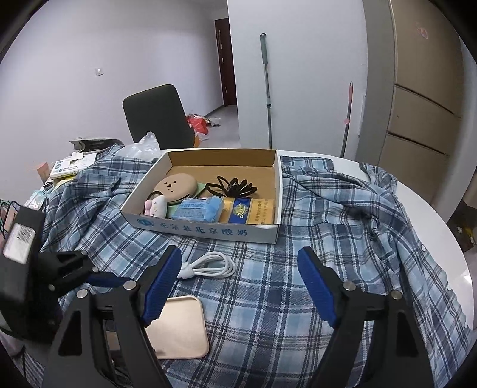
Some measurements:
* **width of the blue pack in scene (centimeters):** 3.2
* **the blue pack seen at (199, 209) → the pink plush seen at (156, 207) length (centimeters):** 7.6
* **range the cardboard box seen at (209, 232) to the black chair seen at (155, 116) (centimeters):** 99.2
